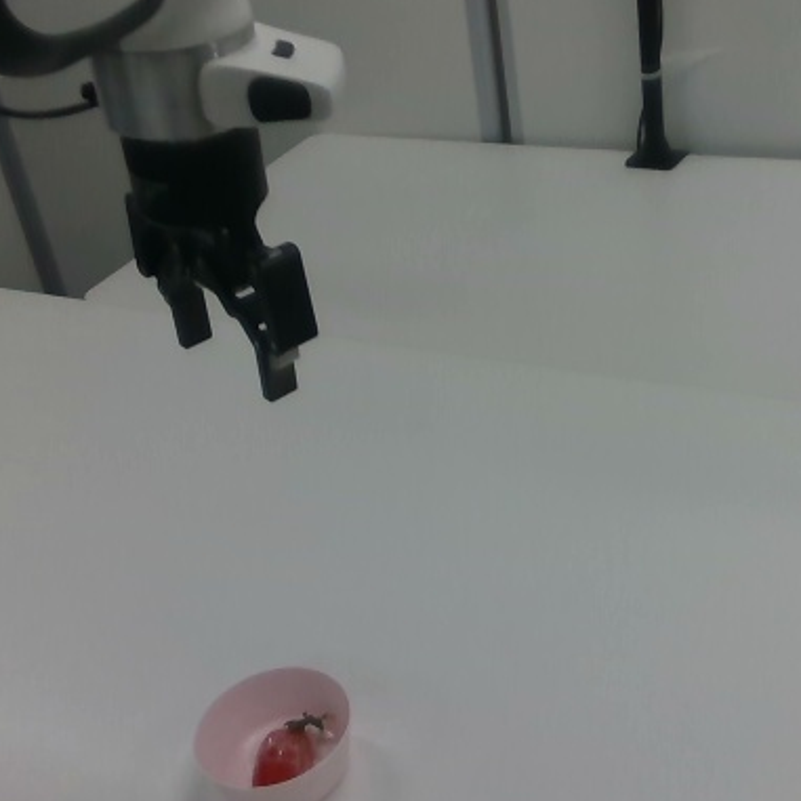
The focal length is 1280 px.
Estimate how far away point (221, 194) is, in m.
0.698
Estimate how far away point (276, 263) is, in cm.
70.3
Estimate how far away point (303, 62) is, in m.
0.670
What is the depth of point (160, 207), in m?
0.699
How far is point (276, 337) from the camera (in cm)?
71.9
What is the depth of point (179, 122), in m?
0.662
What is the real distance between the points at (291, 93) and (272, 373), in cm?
17.1
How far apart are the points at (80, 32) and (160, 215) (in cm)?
13.9
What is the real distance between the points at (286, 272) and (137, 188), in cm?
9.4
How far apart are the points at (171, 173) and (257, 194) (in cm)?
5.3
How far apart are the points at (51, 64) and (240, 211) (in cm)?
14.4
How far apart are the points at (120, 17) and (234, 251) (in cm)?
15.6
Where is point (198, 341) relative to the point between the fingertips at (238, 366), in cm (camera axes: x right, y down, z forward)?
-3.1, -1.7, 2.6
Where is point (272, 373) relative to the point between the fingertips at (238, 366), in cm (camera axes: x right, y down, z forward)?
2.8, 0.6, -4.6
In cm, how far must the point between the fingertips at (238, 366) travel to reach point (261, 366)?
5.4
